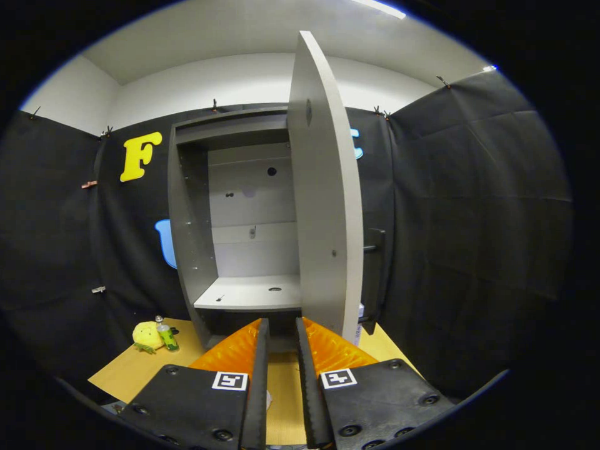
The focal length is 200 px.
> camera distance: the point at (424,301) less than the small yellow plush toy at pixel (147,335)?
No
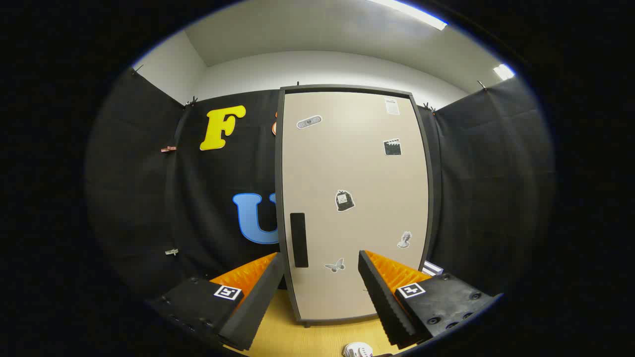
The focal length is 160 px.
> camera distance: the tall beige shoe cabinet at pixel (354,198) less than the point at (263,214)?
Yes
